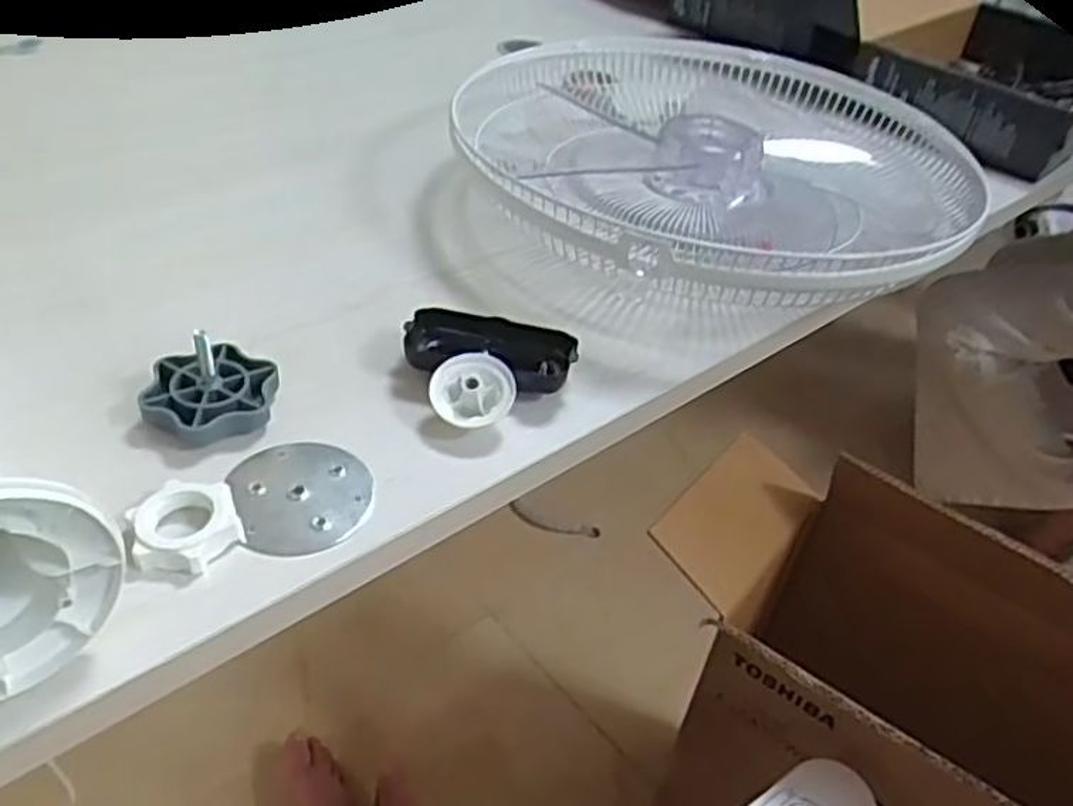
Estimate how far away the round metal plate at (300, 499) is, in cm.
47.6
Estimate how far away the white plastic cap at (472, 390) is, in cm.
52.9
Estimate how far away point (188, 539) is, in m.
0.436
